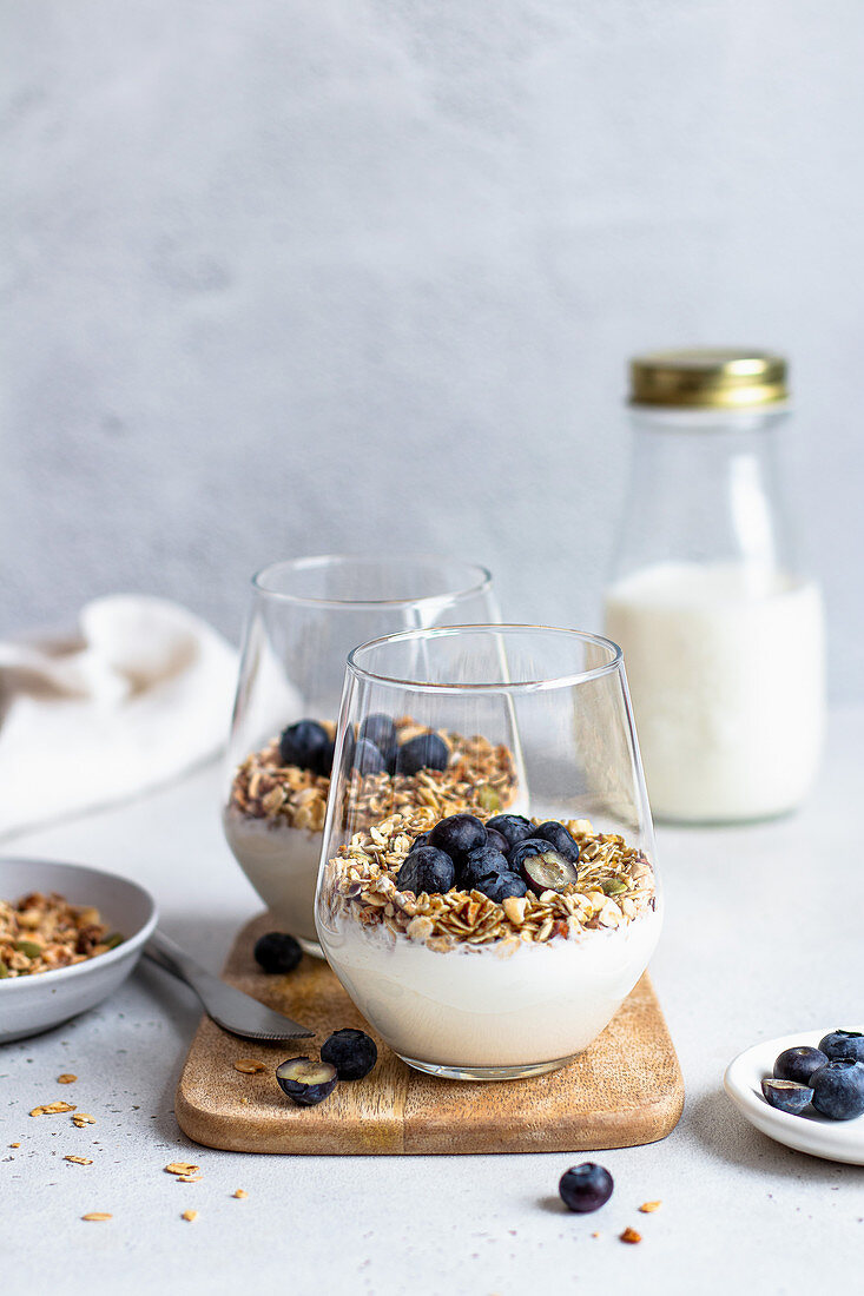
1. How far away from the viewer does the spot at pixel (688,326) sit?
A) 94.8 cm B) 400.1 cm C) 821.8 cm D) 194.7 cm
A
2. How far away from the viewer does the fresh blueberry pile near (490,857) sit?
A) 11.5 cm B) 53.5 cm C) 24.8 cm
B
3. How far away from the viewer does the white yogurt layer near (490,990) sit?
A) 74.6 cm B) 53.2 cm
B
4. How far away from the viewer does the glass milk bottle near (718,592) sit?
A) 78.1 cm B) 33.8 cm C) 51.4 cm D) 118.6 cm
A
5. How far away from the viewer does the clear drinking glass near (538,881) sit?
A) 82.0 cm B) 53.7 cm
B
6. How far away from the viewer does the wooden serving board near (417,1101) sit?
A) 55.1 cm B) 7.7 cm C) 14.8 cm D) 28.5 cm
A
